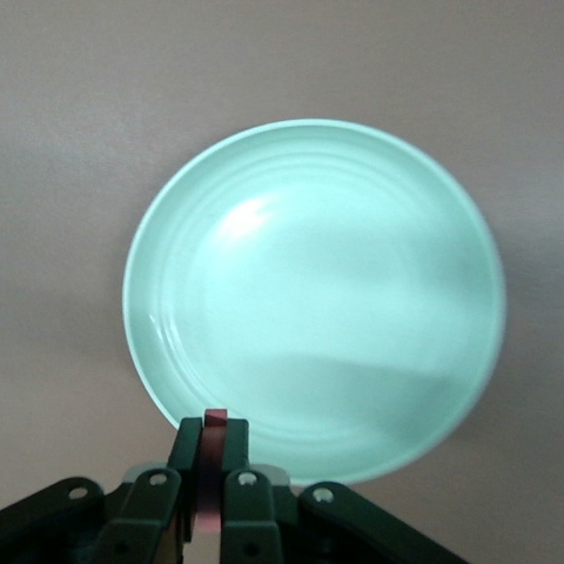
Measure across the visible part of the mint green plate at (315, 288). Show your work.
Real span ≈ 19.8 cm
Edge pixels: (146, 214), (487, 378)
Span in the image = √((487 − 146)² + (378 − 214)²) = 378 px
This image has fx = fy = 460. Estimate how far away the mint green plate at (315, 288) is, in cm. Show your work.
Depth = focal length × real span ÷ span in the image = 460 × 19.8 ÷ 378 = 24.1 cm
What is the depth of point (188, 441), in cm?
14.2
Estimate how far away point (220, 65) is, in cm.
25.1
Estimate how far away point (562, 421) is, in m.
0.261
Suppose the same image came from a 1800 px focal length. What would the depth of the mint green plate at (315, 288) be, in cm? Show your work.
Depth = focal length × real span ÷ span in the image = 1800 × 19.8 ÷ 378 = 94.3 cm
